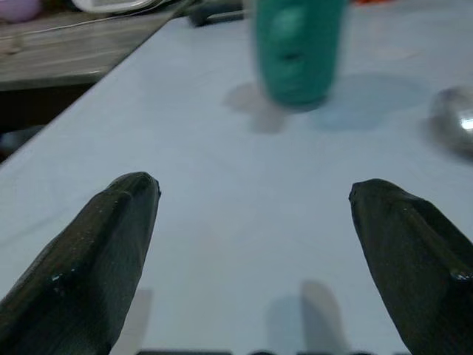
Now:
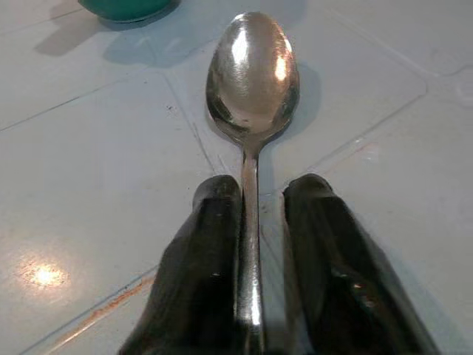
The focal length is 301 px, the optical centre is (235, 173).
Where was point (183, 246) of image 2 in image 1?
on the gripper
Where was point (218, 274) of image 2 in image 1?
on the gripper
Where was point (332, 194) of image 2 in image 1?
on the gripper
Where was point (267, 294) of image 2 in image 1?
out of view
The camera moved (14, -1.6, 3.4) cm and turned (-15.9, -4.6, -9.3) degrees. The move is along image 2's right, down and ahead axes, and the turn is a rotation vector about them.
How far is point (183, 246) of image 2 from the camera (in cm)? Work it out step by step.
Match in image 1: it moves with the camera, so can't triangulate
Estimated depth ~ 6.9 cm
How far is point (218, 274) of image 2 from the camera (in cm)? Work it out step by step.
Match in image 1: it moves with the camera, so can't triangulate
Estimated depth ~ 6.2 cm
